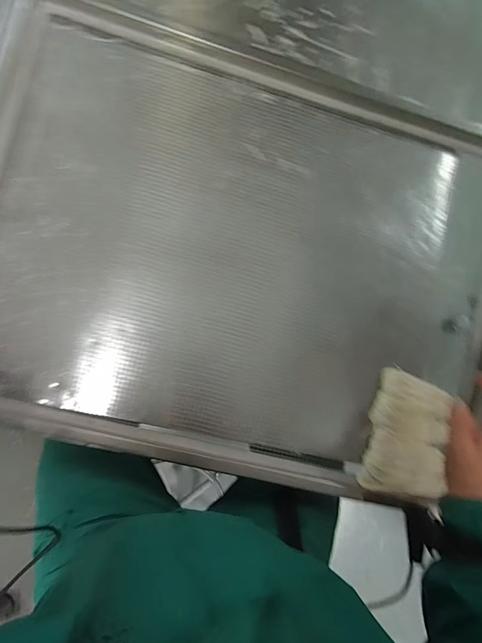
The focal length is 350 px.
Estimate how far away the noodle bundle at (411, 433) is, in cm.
52.7
